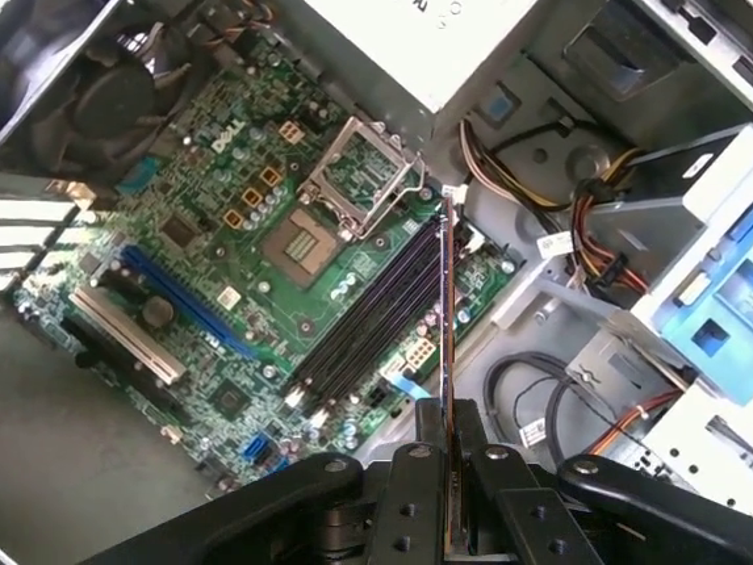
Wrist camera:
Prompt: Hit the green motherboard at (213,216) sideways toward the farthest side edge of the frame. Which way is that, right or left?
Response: right

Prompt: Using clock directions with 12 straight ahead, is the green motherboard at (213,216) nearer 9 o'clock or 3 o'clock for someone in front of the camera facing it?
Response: 3 o'clock

